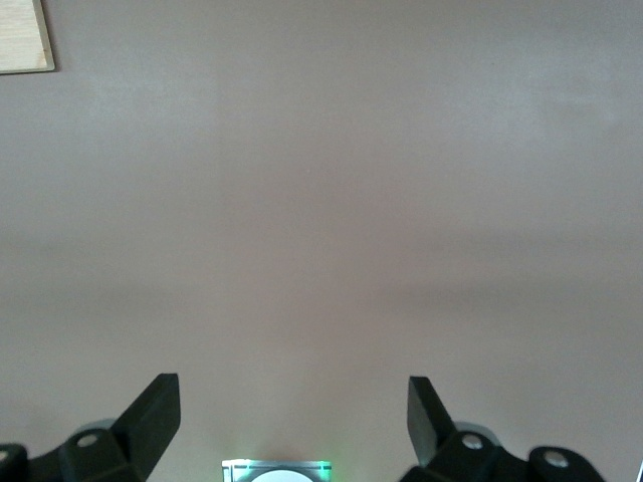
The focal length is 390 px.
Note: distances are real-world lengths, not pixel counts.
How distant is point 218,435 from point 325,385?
0.700 ft

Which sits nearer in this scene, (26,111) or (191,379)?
(26,111)

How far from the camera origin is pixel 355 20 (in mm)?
522

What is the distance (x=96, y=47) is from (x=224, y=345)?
47.5cm

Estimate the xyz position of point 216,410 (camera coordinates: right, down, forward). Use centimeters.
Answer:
(-18.6, 29.0, 66.9)

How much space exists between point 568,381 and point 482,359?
158mm

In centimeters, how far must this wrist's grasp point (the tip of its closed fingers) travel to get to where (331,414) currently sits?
56.2

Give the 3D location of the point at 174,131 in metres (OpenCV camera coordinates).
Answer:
(-0.215, -0.160, 0.556)

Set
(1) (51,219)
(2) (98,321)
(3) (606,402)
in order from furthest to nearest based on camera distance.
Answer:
(3) (606,402), (2) (98,321), (1) (51,219)

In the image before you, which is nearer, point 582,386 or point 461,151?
point 461,151

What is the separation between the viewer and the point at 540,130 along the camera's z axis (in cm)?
56.0

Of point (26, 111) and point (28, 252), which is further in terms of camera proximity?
point (28, 252)

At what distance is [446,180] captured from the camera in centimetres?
57.6

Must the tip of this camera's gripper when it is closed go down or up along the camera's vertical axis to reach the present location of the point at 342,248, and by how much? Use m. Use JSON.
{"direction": "up", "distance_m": 0.051}

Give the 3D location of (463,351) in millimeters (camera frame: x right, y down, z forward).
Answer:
(233, 182, 645)

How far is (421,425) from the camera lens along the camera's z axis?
5.05 inches

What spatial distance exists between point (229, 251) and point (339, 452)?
0.412 metres

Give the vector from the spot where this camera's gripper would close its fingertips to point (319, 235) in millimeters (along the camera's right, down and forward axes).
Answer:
(5, -71, 431)

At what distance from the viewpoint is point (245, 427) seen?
67.8 cm

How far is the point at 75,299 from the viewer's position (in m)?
0.617

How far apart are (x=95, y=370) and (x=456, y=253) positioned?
62.3 centimetres

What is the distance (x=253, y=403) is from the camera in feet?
2.185

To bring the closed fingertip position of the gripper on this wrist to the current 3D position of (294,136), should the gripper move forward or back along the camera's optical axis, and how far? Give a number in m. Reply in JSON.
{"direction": "forward", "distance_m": 0.396}

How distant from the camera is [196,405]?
2.185ft

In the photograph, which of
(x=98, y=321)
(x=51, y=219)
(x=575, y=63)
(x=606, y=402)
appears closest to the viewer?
(x=575, y=63)

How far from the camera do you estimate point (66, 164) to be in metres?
0.566

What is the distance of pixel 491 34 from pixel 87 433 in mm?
615
